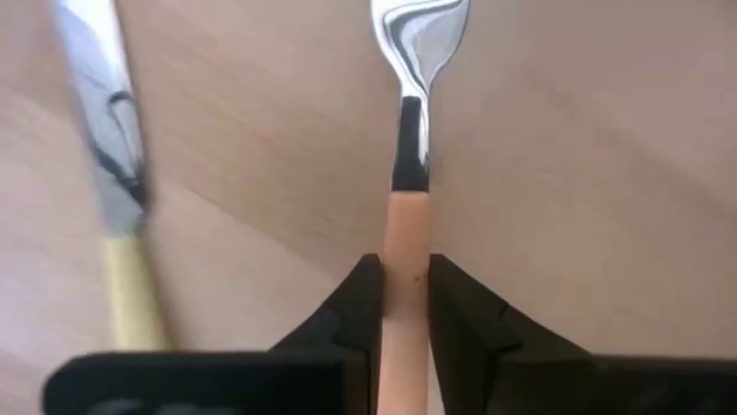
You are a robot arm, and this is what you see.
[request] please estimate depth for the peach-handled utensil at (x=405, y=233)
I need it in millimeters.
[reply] 101 mm.
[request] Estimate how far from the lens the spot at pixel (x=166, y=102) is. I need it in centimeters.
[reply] 11.8 cm.
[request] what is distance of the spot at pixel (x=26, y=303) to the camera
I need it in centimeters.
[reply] 13.5 cm.
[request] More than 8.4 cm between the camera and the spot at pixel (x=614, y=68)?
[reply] Yes.
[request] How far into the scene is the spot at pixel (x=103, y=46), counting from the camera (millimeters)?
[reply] 112 mm.
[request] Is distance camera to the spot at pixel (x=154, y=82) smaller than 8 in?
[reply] Yes.
